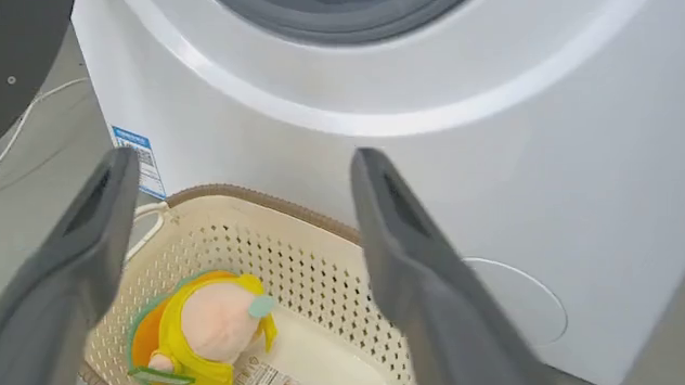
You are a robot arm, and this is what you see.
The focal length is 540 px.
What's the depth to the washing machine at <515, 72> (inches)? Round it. Approx. 15 inches
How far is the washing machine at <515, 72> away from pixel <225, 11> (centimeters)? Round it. Approx. 25 centimeters
